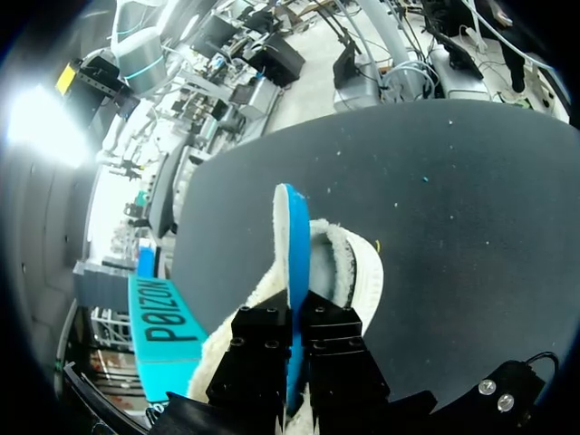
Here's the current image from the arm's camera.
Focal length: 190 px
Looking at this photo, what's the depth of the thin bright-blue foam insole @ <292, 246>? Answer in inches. about 4 in
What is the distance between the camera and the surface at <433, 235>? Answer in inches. about 5 in
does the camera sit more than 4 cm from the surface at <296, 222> yes
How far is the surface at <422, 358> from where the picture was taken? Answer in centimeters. about 10 cm
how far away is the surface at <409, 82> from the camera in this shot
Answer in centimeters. about 60 cm
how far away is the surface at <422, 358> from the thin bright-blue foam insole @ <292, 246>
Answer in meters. about 0.14 m
